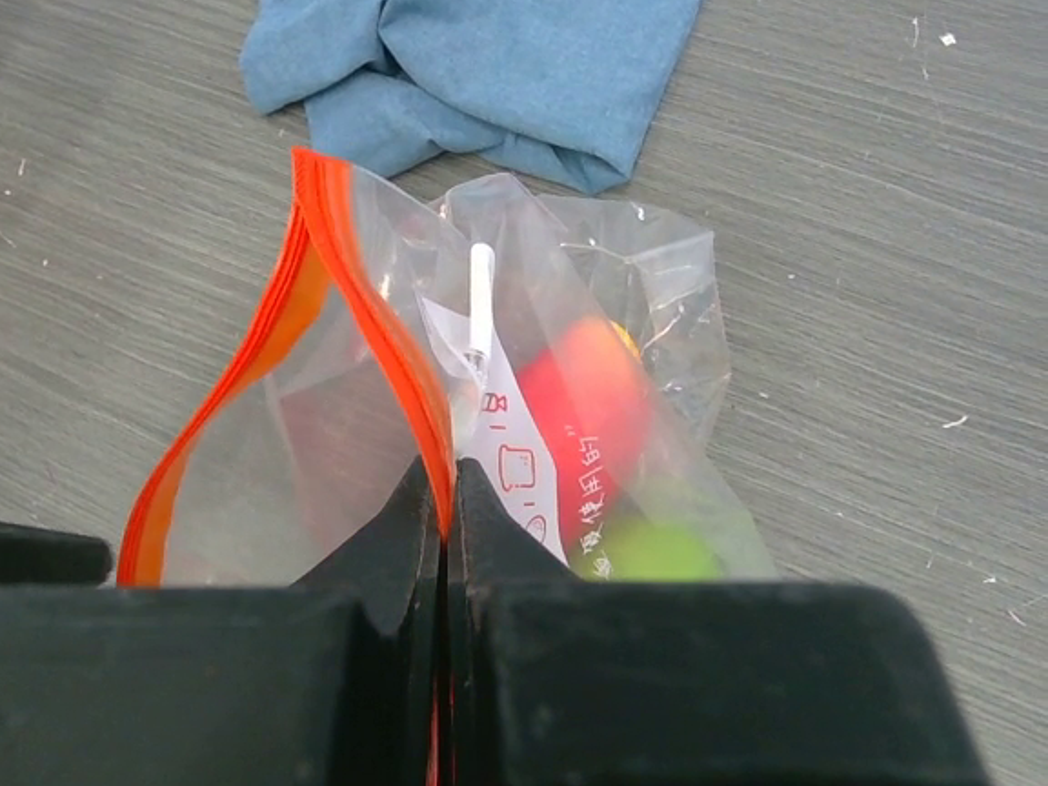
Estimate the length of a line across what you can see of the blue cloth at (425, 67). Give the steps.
True size ≈ 23.5 cm
Opposite edges: (241, 67), (674, 67)
Size in pixels = 674 − 241 = 433 px
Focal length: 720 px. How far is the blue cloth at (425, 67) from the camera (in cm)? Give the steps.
Distance from the camera = focal length × true size ÷ size in pixels = 720 × 23.5 ÷ 433 = 39.1 cm
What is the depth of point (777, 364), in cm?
35.0
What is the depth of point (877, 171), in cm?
36.7
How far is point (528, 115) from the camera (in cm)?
35.7
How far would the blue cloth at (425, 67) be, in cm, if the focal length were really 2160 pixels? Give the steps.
Distance from the camera = focal length × true size ÷ size in pixels = 2160 × 23.5 ÷ 433 = 117.2 cm
